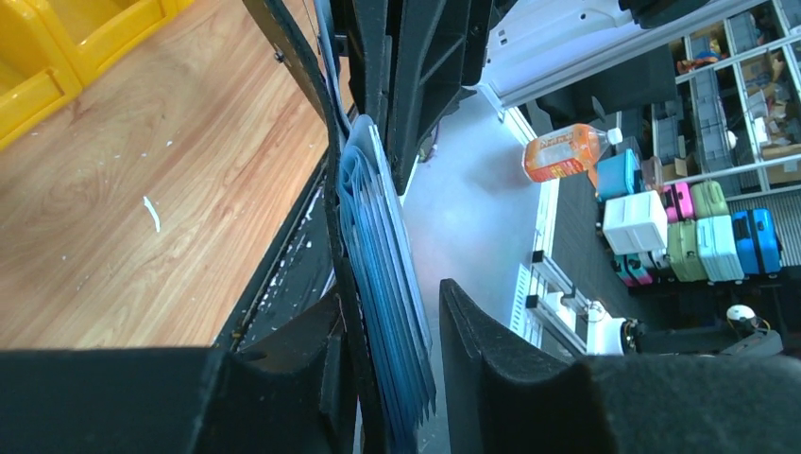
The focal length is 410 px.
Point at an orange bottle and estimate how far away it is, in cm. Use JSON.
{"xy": [563, 153], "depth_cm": 86.9}
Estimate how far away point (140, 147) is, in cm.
36.9
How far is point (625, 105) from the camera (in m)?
2.309
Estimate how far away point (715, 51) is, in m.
4.791
